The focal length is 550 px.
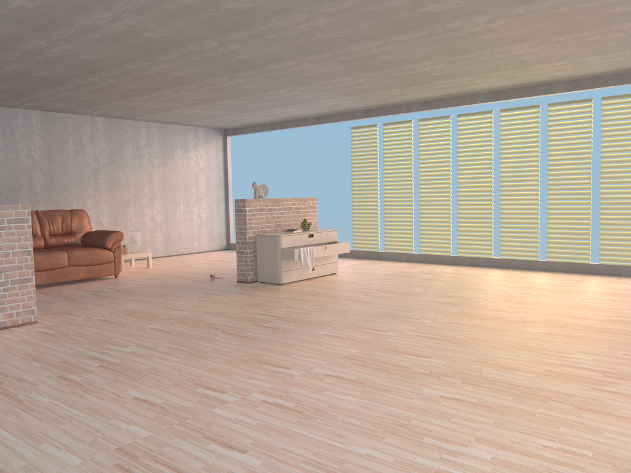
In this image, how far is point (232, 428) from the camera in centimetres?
254

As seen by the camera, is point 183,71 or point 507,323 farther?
point 183,71

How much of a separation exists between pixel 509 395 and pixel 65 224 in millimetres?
6674

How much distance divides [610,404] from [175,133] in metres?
9.03

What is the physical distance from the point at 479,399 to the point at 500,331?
1.49 m

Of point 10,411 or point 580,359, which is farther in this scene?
point 580,359

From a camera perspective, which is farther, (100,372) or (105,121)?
(105,121)

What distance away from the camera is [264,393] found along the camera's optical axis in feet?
9.79

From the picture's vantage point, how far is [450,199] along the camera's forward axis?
8165mm

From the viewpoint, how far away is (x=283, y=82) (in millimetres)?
6677

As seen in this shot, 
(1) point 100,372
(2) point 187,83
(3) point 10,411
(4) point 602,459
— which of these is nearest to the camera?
(4) point 602,459

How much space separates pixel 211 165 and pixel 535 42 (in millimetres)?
7167

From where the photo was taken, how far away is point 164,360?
3.64 m

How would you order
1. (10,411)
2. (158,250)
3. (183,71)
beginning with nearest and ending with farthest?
(10,411) → (183,71) → (158,250)

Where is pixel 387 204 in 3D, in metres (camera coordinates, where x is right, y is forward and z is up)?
(1.17, 8.87, 0.52)

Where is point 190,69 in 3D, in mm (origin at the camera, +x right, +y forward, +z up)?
(-1355, 5903, 1807)

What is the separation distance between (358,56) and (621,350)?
3561 mm

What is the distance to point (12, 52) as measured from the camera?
5077 mm

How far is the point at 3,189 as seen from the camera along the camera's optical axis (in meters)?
8.00

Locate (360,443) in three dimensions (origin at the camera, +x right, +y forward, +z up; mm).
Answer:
(193, 2366, -895)

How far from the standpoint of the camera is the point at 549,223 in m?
7.27

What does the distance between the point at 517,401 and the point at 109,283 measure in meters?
5.67

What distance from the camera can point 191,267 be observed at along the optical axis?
855 cm
